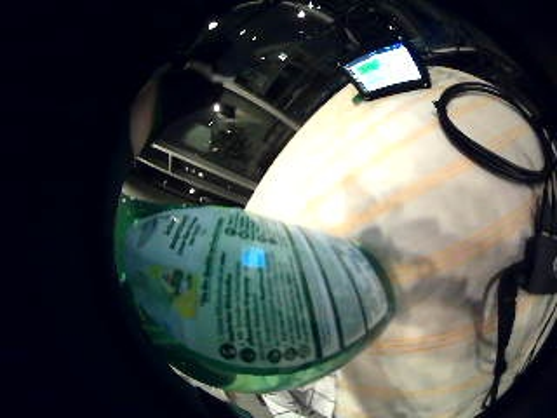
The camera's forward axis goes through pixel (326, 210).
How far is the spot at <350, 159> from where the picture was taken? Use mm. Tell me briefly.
185 mm, roughly.

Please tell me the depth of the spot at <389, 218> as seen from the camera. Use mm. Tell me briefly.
123 mm from the camera.

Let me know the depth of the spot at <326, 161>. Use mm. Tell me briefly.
223 mm from the camera.

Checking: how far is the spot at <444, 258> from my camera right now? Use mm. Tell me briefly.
Looks like 78 mm.

